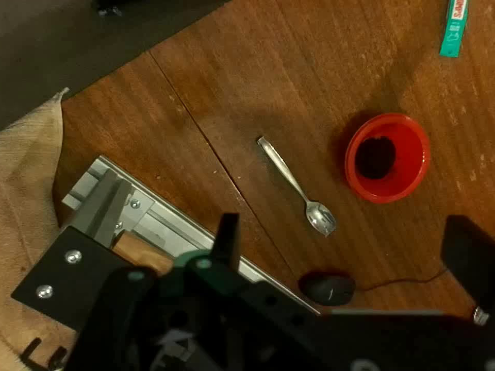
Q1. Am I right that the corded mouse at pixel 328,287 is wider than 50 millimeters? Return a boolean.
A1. True

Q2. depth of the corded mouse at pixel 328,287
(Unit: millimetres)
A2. 680

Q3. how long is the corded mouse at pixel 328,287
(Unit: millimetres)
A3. 105

